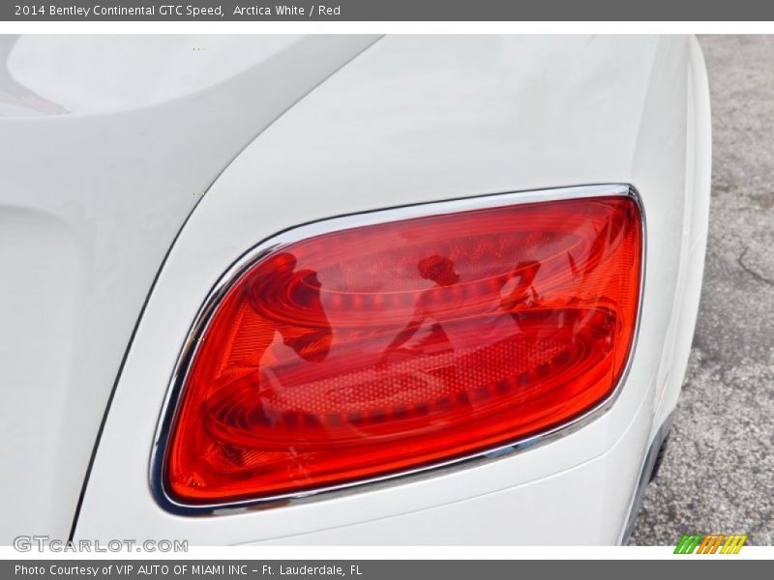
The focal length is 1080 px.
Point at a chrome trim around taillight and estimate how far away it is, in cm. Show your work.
Pixel: (340, 226)
Endpoints: (154, 439), (645, 226)
Span in pixels = √((645 - 154)² + (439 - 226)²) = 535 px
Real span ≈ 41.7 cm
Depth = focal length × real span / span in pixels = 1080 × 41.7 / 535 = 84.2 cm
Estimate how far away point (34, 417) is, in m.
0.877
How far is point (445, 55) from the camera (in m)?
0.865
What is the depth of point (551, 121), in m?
0.844
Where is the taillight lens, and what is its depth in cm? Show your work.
Pixel: (407, 347)
Endpoints: (171, 432), (640, 262)
Span in pixels = √((640 - 171)² + (432 - 262)²) = 499 px
Real span ≈ 39.3 cm
Depth = focal length × real span / span in pixels = 1080 × 39.3 / 499 = 85.1 cm
